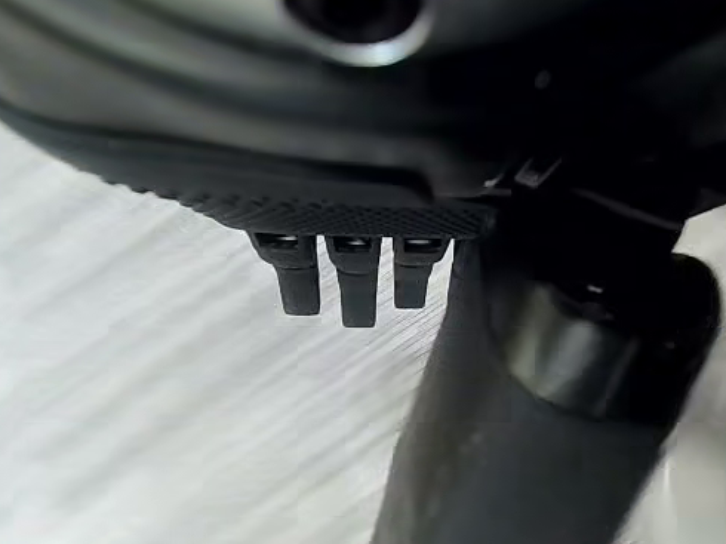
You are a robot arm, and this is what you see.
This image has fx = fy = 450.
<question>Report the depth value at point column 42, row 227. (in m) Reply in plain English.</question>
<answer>Point column 42, row 227 has a depth from the camera of 0.791 m.</answer>
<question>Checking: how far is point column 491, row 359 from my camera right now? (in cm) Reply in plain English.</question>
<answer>Point column 491, row 359 is at a depth of 7.3 cm.</answer>
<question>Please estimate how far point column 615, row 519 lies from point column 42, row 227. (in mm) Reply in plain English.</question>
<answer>The estimated distance from point column 42, row 227 to point column 615, row 519 is 908 mm.</answer>
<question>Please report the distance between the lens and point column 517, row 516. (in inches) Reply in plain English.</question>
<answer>The distance between the lens and point column 517, row 516 is 3.1 in.</answer>
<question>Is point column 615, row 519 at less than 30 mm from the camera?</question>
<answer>No</answer>
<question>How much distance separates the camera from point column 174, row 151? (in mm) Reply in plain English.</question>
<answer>The range from the camera to point column 174, row 151 is 66 mm.</answer>
